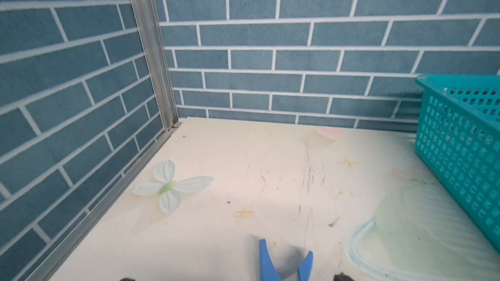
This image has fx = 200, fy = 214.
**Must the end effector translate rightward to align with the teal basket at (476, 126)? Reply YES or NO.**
YES

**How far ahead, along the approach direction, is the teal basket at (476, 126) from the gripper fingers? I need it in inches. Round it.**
It's 6 in.

